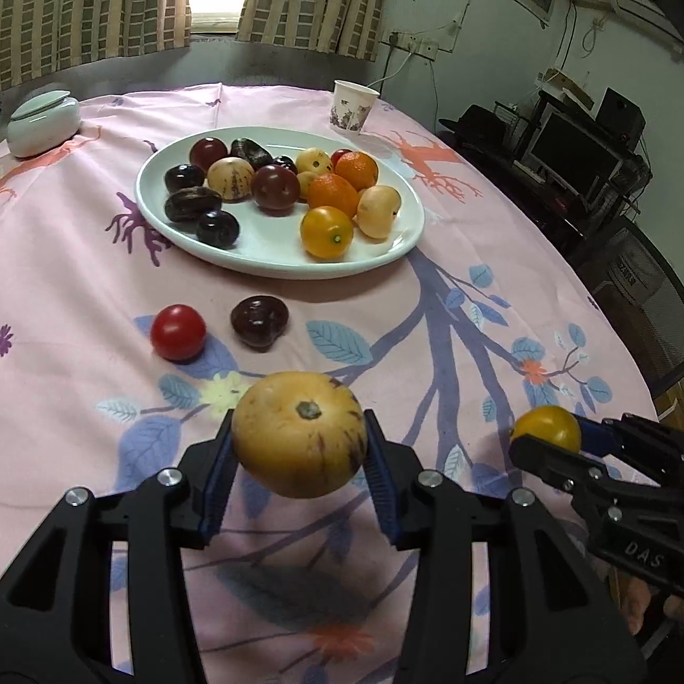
Of the red tomato at (178, 332) and the paper cup, the smaller one in real life is the red tomato.
Measured against the white oval plate at (404, 242), the pale yellow striped melon-like fruit at (299, 434) falls to the left in the image.
Along the image's vertical axis, the paper cup is displaced from the dark plum in this direction: up.
In the frame, the pale yellow striped melon-like fruit at (299, 434) relative to the red tomato at (178, 332) is on the right.
In camera directions, the dark plum at (259, 321) must be moved to the white oval plate at (404, 242) by 10.2cm right, 6.3cm up and 5.3cm forward.
Looking at the image, the pale yellow striped melon-like fruit at (299, 434) is positioned relative to the paper cup in this vertical direction: down.
